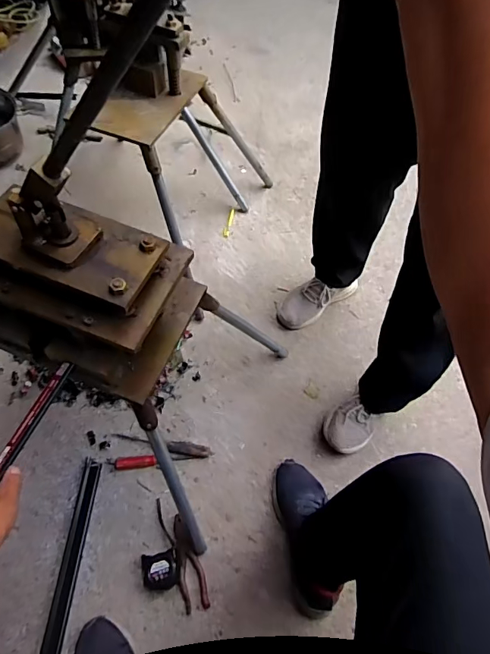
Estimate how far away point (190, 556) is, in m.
0.865
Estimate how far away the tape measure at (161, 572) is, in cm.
84.9
